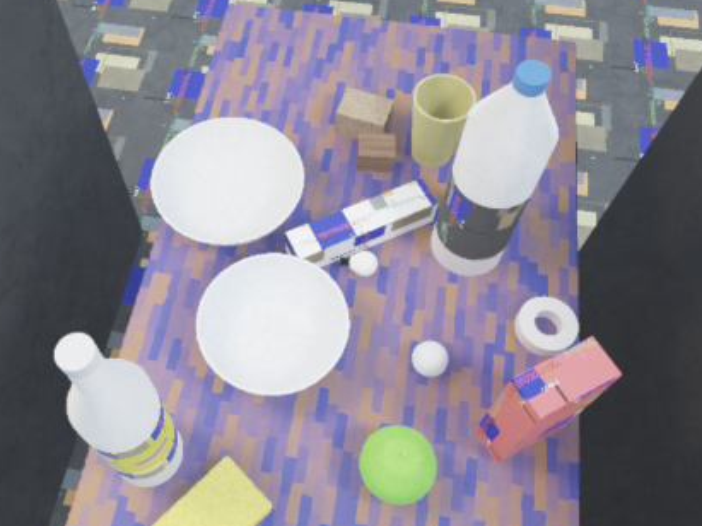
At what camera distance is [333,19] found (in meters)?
1.118

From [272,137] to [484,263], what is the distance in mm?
310

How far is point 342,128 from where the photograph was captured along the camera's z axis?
1001mm

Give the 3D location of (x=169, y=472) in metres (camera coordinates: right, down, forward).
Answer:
(-0.192, 0.222, 0.773)

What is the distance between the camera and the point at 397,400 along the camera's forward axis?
0.843m

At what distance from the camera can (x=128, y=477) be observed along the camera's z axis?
2.428ft

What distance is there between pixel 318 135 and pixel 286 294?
253 millimetres

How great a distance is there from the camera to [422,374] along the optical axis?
844 millimetres

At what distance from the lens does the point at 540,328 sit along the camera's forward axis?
35.23 inches

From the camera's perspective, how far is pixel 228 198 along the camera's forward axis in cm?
95.1

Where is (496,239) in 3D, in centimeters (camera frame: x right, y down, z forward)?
(16.2, -2.6, 84.8)

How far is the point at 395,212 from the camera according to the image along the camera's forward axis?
90.7 cm

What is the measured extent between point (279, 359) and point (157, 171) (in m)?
0.282

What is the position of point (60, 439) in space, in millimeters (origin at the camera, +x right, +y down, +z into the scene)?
(-608, 371, 1500)

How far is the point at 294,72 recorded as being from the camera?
106.4cm

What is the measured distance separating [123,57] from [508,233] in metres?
1.644
